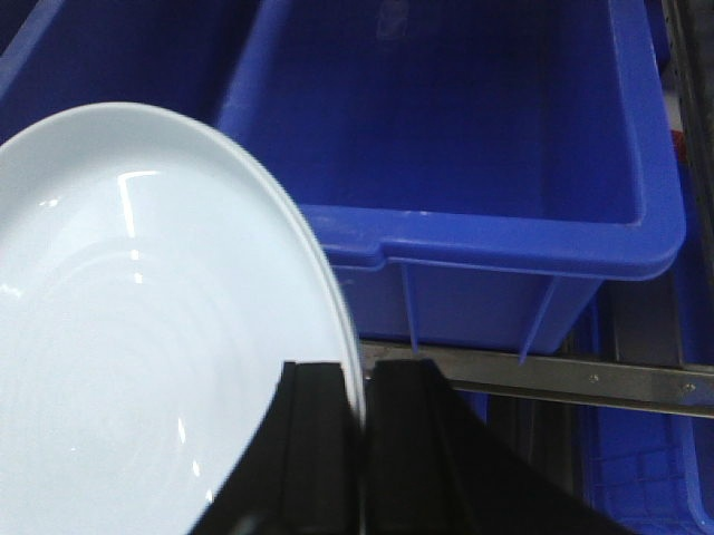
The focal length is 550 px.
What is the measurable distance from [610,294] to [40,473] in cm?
34.8

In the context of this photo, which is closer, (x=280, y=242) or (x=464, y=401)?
(x=464, y=401)

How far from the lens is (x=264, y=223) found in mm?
138

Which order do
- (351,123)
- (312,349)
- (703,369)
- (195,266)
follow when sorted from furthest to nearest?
(351,123) > (703,369) > (195,266) > (312,349)

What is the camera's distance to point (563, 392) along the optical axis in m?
0.409

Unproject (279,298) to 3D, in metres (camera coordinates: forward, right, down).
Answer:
(0.137, -0.019, 0.012)

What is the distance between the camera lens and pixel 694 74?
1.626ft

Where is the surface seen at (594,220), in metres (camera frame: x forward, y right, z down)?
(0.287, 0.123, -0.015)

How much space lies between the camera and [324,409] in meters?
0.093

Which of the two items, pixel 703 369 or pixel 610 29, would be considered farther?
pixel 703 369

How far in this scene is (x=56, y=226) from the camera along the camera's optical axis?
16.9cm

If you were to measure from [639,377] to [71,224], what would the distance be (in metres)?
0.353

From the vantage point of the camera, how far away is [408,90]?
1.703ft

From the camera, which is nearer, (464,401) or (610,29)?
(464,401)

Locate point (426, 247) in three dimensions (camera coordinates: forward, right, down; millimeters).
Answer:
(232, 30, -1)

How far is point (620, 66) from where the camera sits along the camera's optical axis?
10.26 inches

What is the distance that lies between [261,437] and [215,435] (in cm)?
6.1

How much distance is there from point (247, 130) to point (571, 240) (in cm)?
37.2

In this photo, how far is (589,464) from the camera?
29.69 inches

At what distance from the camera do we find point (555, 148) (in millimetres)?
415

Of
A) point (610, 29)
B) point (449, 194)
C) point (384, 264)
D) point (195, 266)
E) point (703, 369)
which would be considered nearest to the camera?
point (195, 266)

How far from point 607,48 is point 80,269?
0.261m

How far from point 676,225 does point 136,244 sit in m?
0.199
